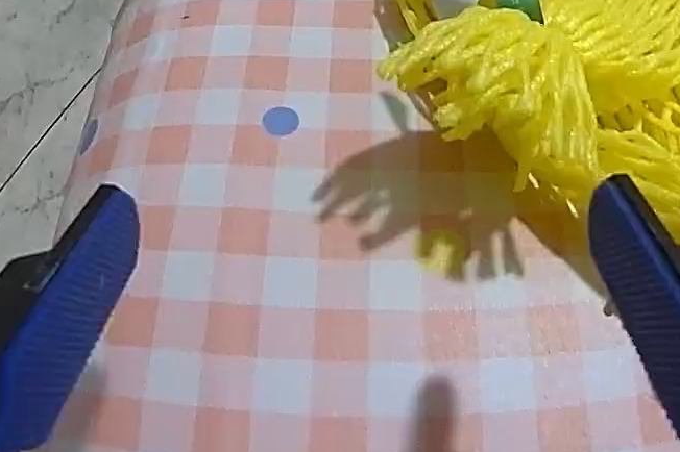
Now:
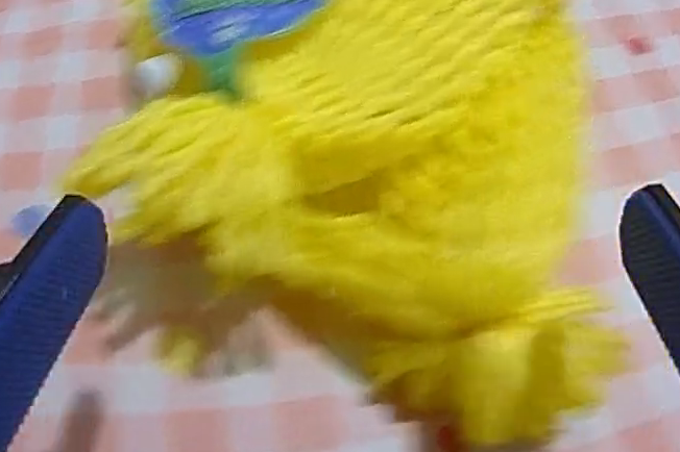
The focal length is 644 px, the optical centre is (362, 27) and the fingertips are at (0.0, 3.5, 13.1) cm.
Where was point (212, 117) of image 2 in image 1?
[525, 27]
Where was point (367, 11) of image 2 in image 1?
out of view
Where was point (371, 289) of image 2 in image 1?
[649, 193]
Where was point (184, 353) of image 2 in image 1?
[442, 255]
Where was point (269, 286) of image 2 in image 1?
[524, 199]
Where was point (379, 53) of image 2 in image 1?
[636, 5]
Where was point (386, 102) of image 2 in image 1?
[649, 45]
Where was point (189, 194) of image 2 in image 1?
[517, 87]
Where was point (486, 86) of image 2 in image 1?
out of view
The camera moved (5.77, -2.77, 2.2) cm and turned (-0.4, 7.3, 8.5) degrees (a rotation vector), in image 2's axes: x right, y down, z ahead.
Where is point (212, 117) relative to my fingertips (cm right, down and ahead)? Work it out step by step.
Same point in image 1: (525, 27)
Lens distortion: small
With the camera's turn undone = (525, 27) rotated by (0.4, -7.3, -8.5) degrees = (438, 5)
Parallax in x = 438 - 212 = 226 px
Pixels from centre = 438 - 362 = 76 px
Depth = (focal length * move right - pixels from centre * move ahead) / parallax = (644 * 5.77 - 76 * 2.2) / 226 = (3715.88 - 167.2) / 226 = 3548.68 / 226 = 15.7 cm
Right of the camera: about -3.8 cm
Down from the camera: about 2.3 cm
From the fingertips = (right, down, depth) - fingertips = (-3.8, 2.3, 15.7) - (0.0, 3.5, 13.1) = (-3.8, -1.2, 2.6) cm
Between the fingers? no
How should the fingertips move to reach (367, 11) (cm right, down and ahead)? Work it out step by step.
Same point in image 1: out of view, so can't triangulate
Estimated depth: about 19.7 cm
Right of the camera = (x - centre x) * depth / focal length = (367 - 362) * 19.7 / 644 = 0.2 cm
Down from the camera = (y - centre y) * depth / focal length = (11 - 27) * 19.7 / 644 = -0.5 cm
From the fingertips = (right, down, depth) - fingertips = (0.2, -0.5, 19.7) - (0.0, 3.5, 13.1) = (0.2, -4.0, 6.6) cm
Between the fingers? no
